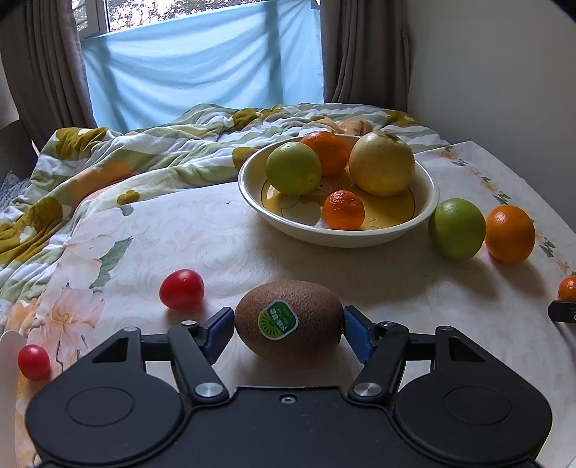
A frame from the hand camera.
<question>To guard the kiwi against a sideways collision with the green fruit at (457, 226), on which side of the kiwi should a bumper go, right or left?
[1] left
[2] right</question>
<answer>2</answer>
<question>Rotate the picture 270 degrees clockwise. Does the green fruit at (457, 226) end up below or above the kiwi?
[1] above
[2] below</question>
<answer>1</answer>
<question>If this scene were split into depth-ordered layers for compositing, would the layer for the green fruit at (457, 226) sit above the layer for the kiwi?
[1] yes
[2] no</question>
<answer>2</answer>
